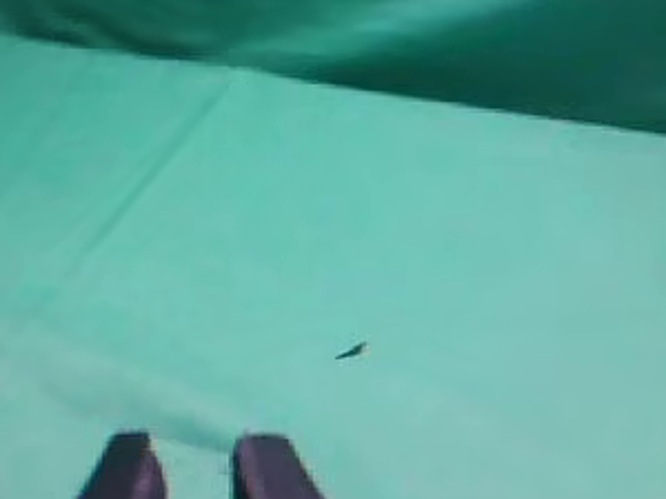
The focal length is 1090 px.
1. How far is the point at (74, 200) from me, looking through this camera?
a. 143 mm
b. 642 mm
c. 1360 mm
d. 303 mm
b
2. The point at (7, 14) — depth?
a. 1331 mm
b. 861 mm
b
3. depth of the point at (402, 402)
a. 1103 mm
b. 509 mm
b
